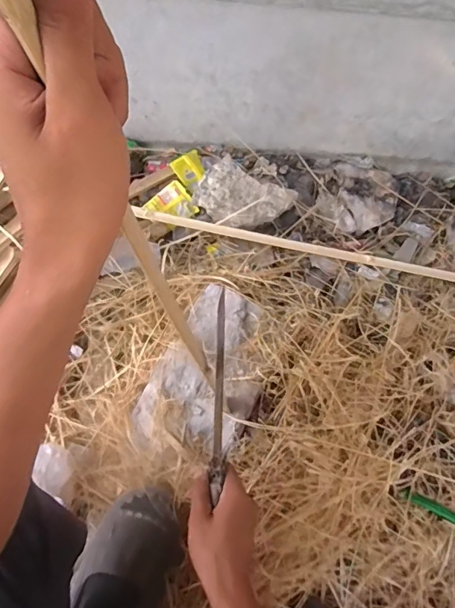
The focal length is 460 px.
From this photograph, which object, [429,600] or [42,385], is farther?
[429,600]

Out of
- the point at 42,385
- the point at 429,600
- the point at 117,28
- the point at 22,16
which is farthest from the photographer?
the point at 117,28

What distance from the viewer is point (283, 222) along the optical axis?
3.721ft

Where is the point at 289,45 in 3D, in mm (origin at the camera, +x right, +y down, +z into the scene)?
(135, -565, 961)

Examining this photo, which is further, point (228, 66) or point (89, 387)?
point (228, 66)

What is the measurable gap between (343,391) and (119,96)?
71.3 centimetres

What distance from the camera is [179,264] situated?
3.464 feet

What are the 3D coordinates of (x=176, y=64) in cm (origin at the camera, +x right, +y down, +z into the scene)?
(-11.8, -55.3, 102.0)

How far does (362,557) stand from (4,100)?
0.827m

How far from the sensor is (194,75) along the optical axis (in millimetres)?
1041

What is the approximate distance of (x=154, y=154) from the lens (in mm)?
1227

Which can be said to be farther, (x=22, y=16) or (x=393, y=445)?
(x=393, y=445)

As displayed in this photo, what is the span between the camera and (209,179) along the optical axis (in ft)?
3.599

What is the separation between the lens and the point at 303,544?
735 mm

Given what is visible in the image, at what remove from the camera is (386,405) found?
82.8 centimetres

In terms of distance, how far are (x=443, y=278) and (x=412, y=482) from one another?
0.519m

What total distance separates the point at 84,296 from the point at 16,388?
0.063 m

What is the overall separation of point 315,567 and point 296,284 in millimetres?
525

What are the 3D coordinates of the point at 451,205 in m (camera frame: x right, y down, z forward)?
(0.613, -0.269, 1.227)

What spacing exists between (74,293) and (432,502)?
0.789m

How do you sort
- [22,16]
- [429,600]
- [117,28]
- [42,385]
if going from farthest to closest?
[117,28]
[429,600]
[42,385]
[22,16]

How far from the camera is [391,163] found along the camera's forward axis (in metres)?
1.263

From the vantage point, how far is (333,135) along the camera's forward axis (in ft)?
3.852
